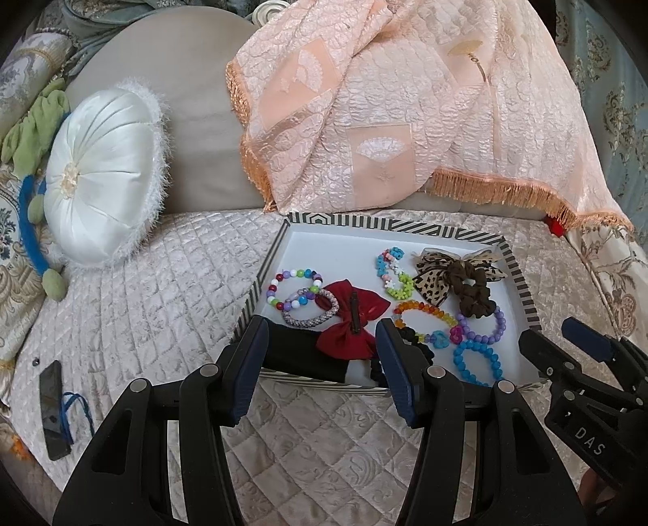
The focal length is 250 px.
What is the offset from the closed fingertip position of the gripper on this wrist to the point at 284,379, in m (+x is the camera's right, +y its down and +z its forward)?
(-0.032, 0.067, 0.074)

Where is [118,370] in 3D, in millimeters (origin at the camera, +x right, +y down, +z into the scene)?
(-254, 133, 216)

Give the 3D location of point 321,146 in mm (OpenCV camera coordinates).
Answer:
(1, -191, 370)

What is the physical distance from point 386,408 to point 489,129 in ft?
1.38

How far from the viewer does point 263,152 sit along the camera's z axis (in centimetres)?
36.1

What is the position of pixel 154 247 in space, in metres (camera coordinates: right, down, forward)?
(-0.304, -0.032, 0.383)

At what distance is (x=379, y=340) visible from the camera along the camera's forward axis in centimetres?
11.2

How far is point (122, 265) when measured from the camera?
1.159ft

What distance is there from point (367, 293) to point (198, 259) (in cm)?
25.9

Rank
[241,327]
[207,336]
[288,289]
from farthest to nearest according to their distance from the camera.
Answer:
[288,289], [207,336], [241,327]

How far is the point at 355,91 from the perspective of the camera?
0.31m

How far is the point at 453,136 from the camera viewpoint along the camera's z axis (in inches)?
11.97

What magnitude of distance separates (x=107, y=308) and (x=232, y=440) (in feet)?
0.96

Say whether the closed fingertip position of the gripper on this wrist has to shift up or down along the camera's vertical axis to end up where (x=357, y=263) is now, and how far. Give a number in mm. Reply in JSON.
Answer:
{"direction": "up", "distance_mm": 38}

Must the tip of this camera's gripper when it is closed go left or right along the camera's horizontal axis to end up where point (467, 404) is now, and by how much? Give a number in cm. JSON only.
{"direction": "right", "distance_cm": 4.9}

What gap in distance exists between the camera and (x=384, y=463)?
159 mm

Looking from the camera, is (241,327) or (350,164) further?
(350,164)

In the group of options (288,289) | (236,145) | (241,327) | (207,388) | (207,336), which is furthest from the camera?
(236,145)

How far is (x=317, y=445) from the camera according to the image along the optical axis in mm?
175

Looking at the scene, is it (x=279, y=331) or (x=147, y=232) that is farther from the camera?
(x=147, y=232)

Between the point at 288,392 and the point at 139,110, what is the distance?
19.44 inches

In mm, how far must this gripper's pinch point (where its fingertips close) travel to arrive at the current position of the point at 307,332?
107

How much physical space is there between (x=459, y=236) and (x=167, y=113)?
538mm

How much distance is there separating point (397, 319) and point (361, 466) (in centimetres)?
15.7

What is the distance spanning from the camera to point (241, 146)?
0.34 meters

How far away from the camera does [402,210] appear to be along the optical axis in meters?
0.42

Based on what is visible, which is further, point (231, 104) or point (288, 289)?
point (231, 104)
